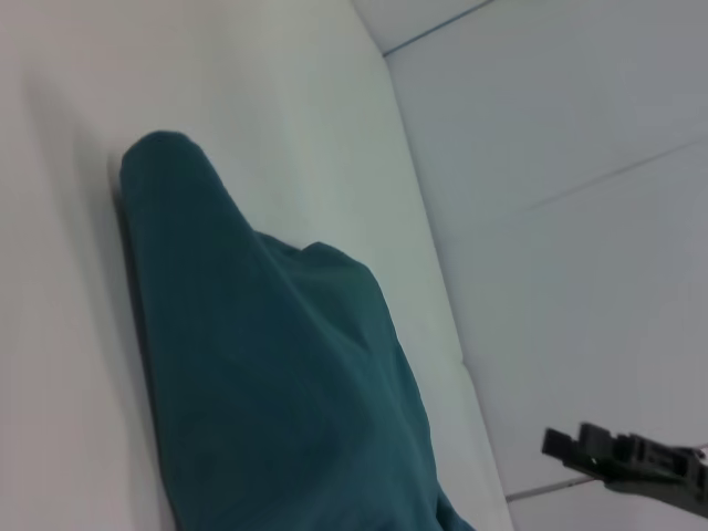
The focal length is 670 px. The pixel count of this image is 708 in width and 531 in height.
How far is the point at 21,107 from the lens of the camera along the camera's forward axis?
279 mm

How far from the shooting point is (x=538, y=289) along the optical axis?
36.30 inches

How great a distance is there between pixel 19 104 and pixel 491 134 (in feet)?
2.816

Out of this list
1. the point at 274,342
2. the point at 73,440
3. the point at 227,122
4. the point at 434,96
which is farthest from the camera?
the point at 434,96

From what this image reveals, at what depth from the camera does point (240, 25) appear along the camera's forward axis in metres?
0.558

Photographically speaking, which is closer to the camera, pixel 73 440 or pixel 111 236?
pixel 73 440

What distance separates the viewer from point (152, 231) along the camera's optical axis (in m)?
0.300

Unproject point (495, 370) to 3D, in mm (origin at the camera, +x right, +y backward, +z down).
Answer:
(200, -909, 135)

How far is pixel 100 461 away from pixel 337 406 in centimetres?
9.7

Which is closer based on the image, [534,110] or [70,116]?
[70,116]

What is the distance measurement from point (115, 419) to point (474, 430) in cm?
62.1

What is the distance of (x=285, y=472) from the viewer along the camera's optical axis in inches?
10.71

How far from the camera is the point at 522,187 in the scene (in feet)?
3.246

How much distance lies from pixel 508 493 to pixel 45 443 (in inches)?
28.42

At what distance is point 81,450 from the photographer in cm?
24.2

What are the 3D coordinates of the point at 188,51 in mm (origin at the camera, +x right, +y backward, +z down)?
(-104, -449, -145)

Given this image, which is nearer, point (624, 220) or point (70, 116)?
point (70, 116)

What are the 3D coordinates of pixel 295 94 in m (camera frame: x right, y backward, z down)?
(-0.047, -0.633, -0.165)

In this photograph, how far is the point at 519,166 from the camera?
1.004 meters

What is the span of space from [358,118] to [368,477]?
23.77 inches

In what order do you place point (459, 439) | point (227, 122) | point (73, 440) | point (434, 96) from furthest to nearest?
point (434, 96) → point (459, 439) → point (227, 122) → point (73, 440)

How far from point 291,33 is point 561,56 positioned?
1.741 feet

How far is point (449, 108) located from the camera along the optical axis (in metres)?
1.094
